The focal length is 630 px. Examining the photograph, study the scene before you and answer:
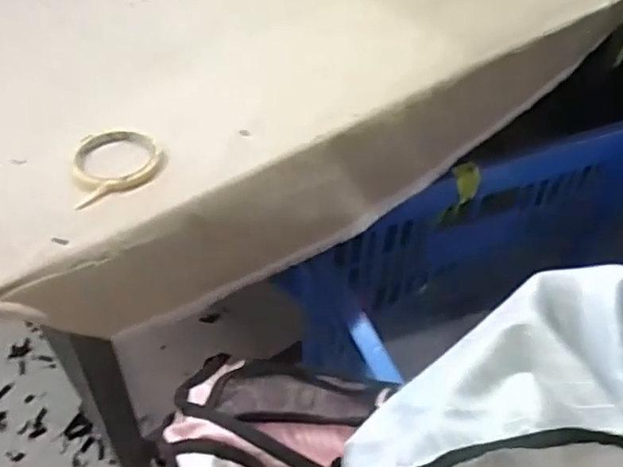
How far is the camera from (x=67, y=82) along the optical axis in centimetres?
76.6

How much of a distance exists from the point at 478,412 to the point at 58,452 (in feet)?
3.42

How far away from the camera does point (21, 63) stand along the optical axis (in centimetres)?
78.1

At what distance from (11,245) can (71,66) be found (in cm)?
30.0

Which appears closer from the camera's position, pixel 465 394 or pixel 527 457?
pixel 527 457

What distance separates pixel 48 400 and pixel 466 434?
3.627 ft

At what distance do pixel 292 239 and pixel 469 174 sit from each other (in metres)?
0.37

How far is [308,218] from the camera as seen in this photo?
0.68 meters

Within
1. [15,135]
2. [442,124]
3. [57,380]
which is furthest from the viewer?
[57,380]

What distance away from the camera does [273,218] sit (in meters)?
0.65

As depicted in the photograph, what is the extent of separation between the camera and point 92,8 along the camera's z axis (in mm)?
896

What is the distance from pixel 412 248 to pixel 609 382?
62.6 cm

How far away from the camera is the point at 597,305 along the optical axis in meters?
0.39

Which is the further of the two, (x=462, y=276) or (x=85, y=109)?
(x=462, y=276)

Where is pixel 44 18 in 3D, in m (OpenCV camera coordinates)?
(-0.367, -0.295, 0.863)

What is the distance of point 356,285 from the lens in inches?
38.33

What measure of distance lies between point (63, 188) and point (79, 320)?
0.491ft

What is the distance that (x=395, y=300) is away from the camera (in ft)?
3.54

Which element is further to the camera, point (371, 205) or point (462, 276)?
point (462, 276)

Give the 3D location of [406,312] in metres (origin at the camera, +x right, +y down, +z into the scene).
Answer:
(0.173, 0.144, 1.144)

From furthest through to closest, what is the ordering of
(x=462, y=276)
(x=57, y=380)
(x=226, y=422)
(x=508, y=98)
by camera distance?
(x=57, y=380) > (x=462, y=276) > (x=508, y=98) > (x=226, y=422)

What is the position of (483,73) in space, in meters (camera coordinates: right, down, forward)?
(0.226, -0.210, 0.827)

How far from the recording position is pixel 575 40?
0.93 metres
